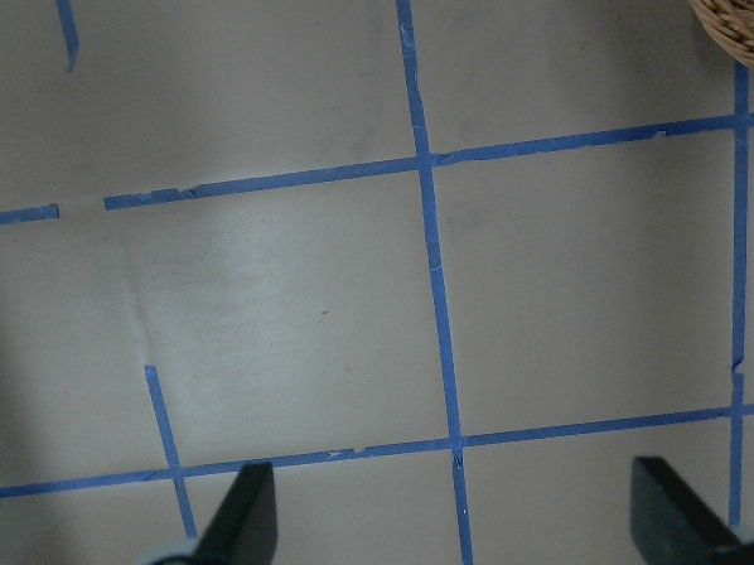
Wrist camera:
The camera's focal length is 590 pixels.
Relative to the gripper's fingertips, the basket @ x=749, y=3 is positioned 22 centimeters to the right, 21 centimeters up and 26 centimeters forward.
